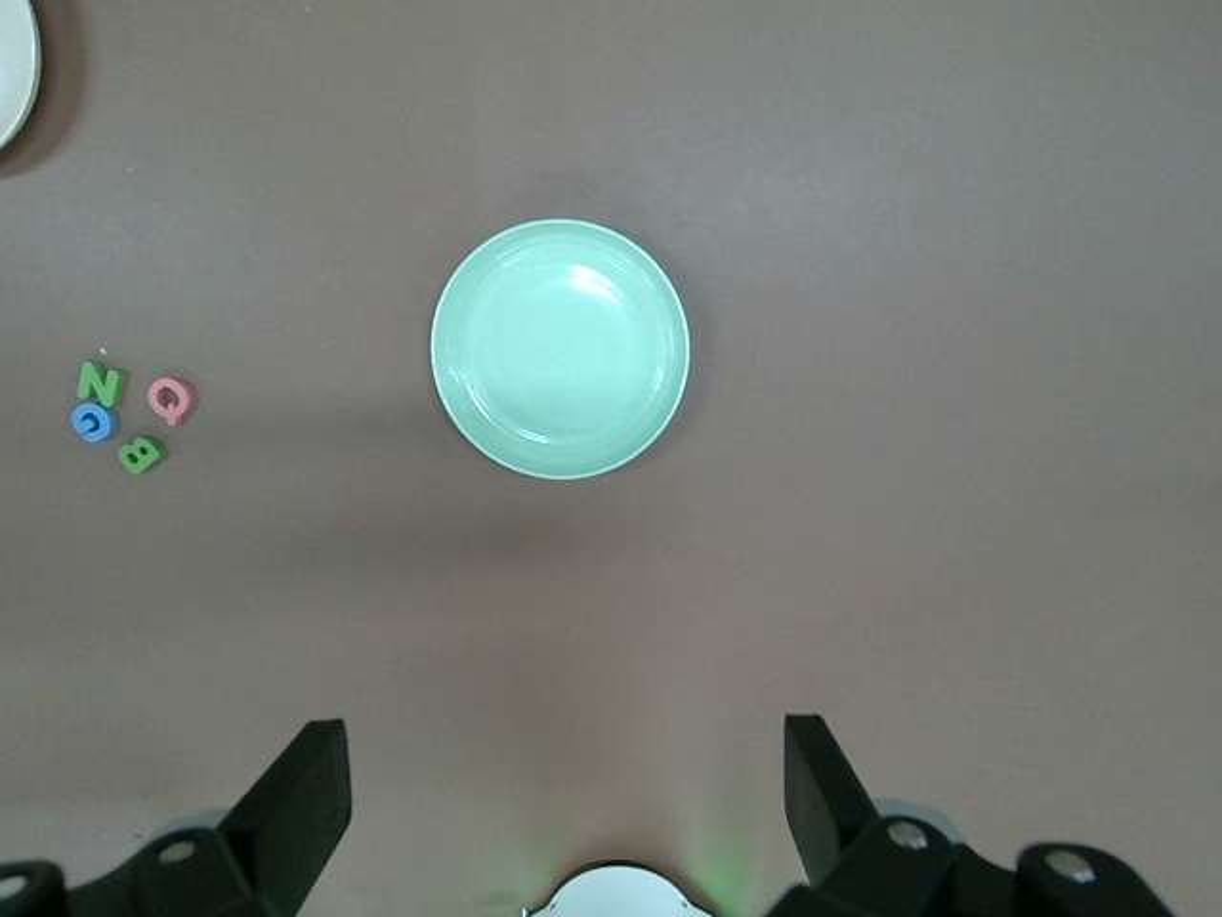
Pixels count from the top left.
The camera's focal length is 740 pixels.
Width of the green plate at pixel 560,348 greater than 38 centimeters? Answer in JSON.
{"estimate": false}

